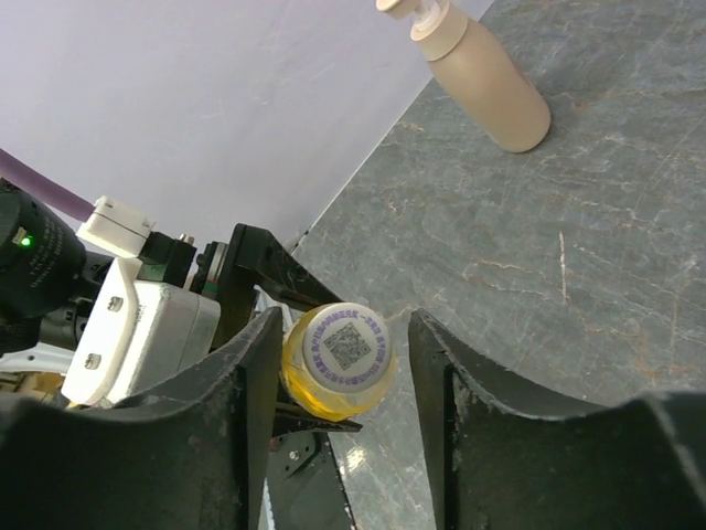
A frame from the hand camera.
If the white cap at 346,345 were turned to face toward the beige pump-top soap bottle at 471,66, which way would it face in the image, right or left?
Right

If the arm adds an item to the right end of the row formed by the beige pump-top soap bottle at 471,66 and the white cap at 346,345, which one does it go next to, the beige pump-top soap bottle at 471,66 or the white cap at 346,345?
The beige pump-top soap bottle

Which of the white cap at 346,345 or the beige pump-top soap bottle at 471,66 sits with a smaller gap to the image's lower border?
The white cap

If y grows downward from the top of the photo, does the white cap at 346,345 have a bigger y than the beige pump-top soap bottle at 471,66?
Yes

